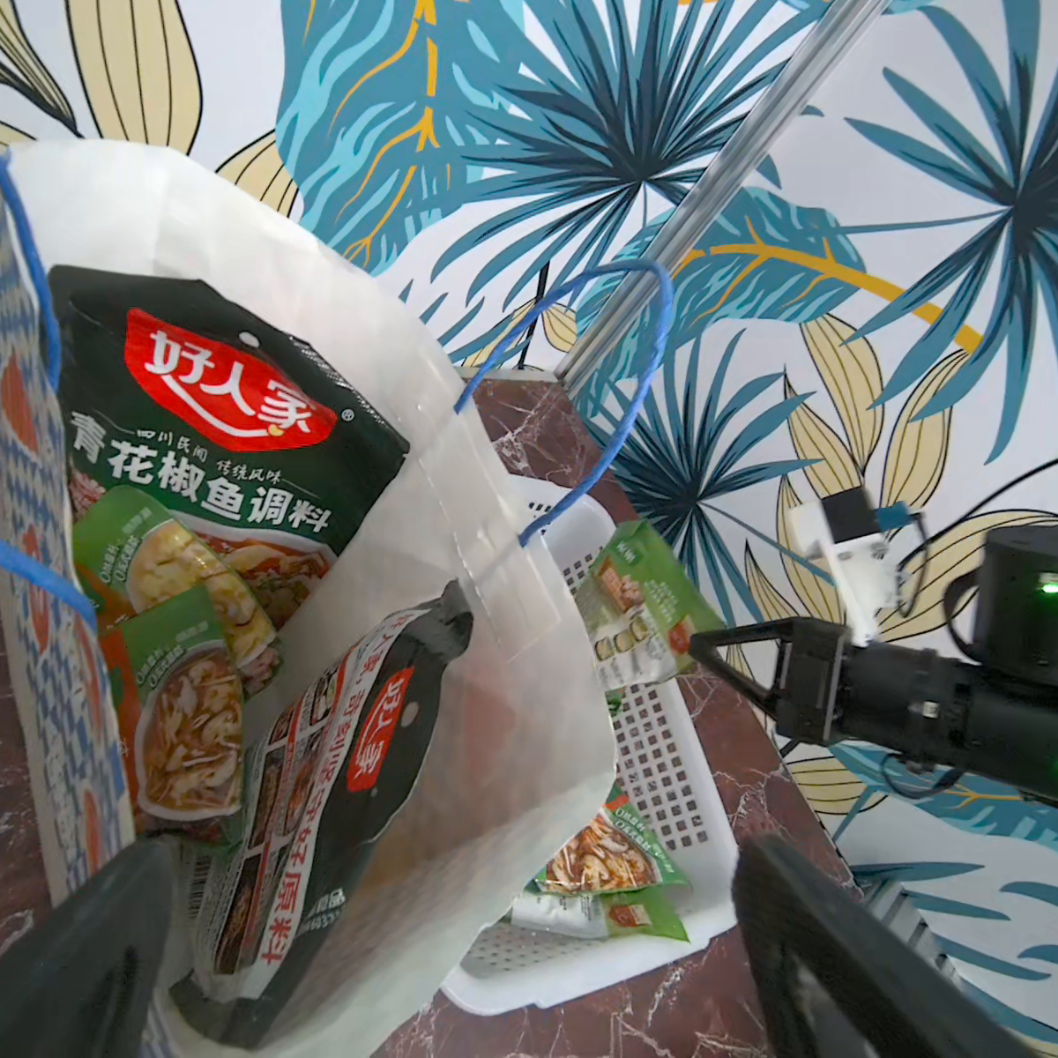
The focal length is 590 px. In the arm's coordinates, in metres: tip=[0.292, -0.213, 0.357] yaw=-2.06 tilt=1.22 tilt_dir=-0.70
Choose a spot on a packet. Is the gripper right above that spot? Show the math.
Packet: pixel (333, 769)
Going straight down, the gripper lands at: (141, 1001)
Gap right in the picture ≈ 0.024 m
Gap up in the picture ≈ 0.061 m
Picture right, in the arm's axes = (cos(yaw), sin(yaw)) = (cos(-2.06), sin(-2.06)) = (-0.470, -0.883)
Picture up, in the arm's axes = (-sin(yaw), cos(yaw)) = (0.883, -0.470)
Move = gap right × picture right + gap up × picture up = 0.024 × (-0.470, -0.883) + 0.061 × (0.883, -0.470) = (0.043, -0.050) m
New position = tip + move = (0.292, -0.213) + (0.043, -0.050) = (0.335, -0.263) m
Length of the move = √(0.043² + (-0.050)²) = 0.066 m
Lined up (within 0.02 m)? 0.066 ≥ 0.02, so no
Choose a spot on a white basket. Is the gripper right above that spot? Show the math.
White basket: pixel (521, 967)
Going straight down, the gripper lands at: (141, 1001)
Gap right in the picture ≈ 0.183 m
Gap up in the picture ≈ 0.015 m
Picture right, in the arm's axes = (cos(yaw), sin(yaw)) = (cos(-2.06), sin(-2.06)) = (-0.470, -0.883)
Picture up, in the arm's axes = (-sin(yaw), cos(yaw)) = (0.883, -0.470)
Move = gap right × picture right + gap up × picture up = 0.183 × (-0.470, -0.883) + 0.015 × (0.883, -0.470) = (-0.073, -0.169) m
New position = tip + move = (0.292, -0.213) + (-0.073, -0.169) = (0.219, -0.382) m
Length of the move = √((-0.073)² + (-0.169)²) = 0.184 m
Lined up (within 0.02 m)? 0.184 ≥ 0.02, so no
